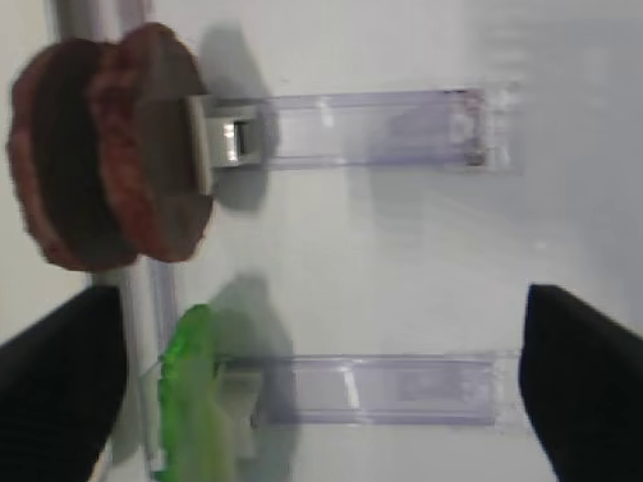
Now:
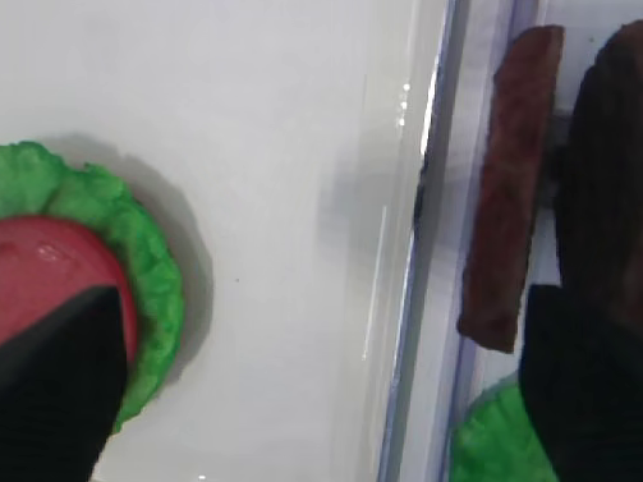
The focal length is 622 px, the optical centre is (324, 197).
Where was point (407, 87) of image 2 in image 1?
hidden
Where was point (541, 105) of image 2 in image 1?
[32, 94]
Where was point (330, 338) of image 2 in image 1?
[59, 302]
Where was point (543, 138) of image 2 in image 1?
[36, 115]
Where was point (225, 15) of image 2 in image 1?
out of view
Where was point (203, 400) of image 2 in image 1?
out of view
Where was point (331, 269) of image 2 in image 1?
hidden
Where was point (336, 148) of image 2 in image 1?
hidden
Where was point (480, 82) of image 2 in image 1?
hidden
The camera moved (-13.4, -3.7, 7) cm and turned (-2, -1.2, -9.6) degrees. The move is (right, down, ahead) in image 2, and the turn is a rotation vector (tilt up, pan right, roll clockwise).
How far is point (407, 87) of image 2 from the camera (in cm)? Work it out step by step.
Same point in image 1: hidden, so can't triangulate
Depth ≈ 22.7 cm
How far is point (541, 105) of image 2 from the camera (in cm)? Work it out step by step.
Same point in image 1: (32, 94)
Lens distortion: small
Without the rotation = (32, 94) rotated by (2, 1.2, 9.6) degrees = (68, 26)
Shift in x = 68 - 541 = -473 px
Pixels from centre = 68 - 324 = -256 px
Depth = (focal length · move right - pixels from centre · move ahead) / shift = (622 · (-13.4) - (-256) · 7) / (-473) = (-8334.8 - (-1792)) / (-473) = -6542.8 / (-473) = 13.8 cm
